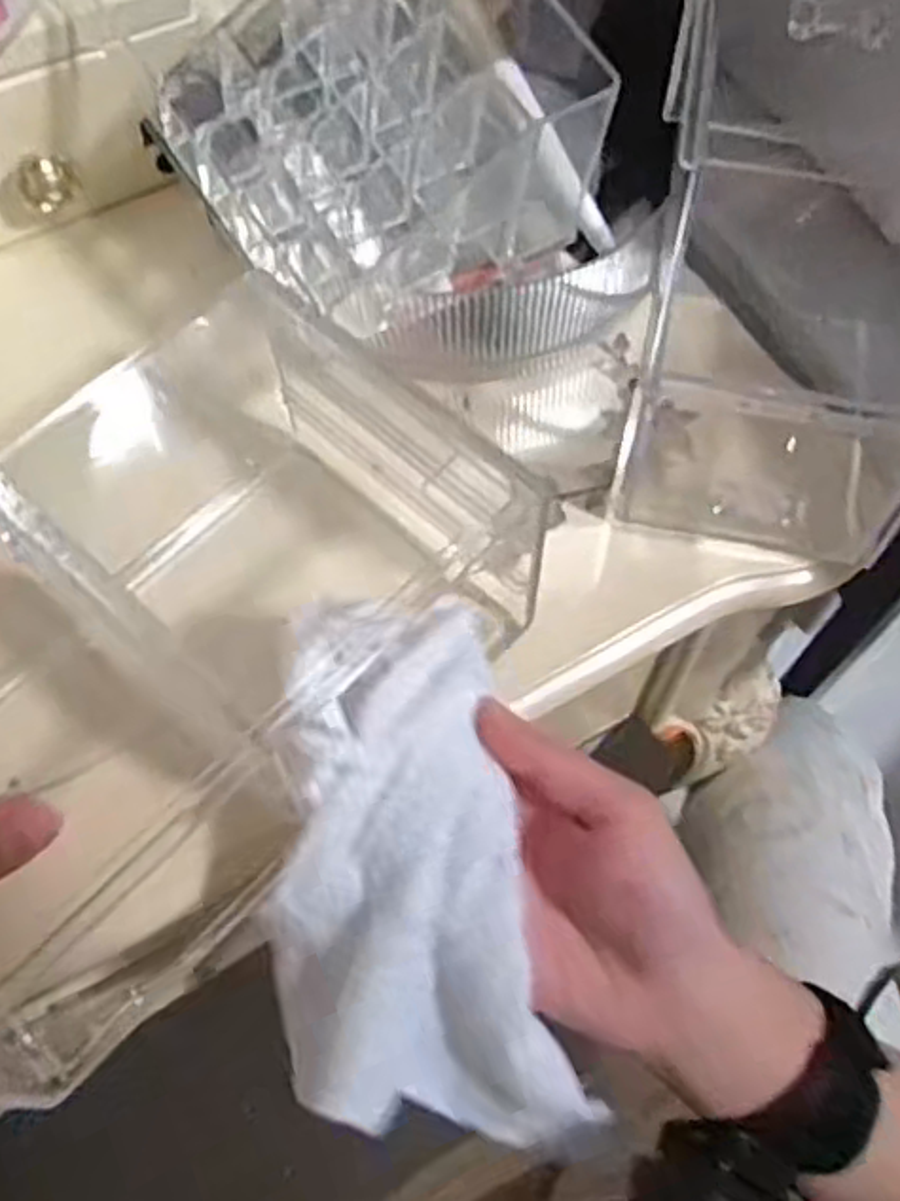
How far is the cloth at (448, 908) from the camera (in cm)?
35.0
